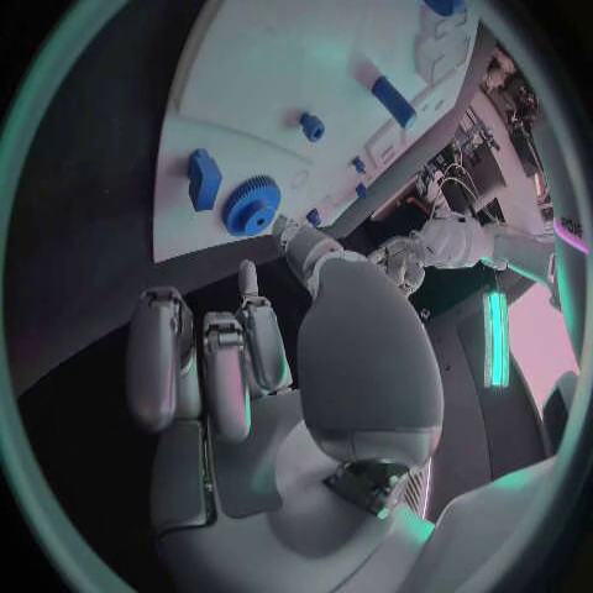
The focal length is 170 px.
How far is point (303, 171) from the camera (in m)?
0.159
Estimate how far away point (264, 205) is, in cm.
13.9
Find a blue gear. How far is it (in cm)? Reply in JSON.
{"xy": [252, 206], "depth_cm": 13.4}
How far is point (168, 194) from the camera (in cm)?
8.7
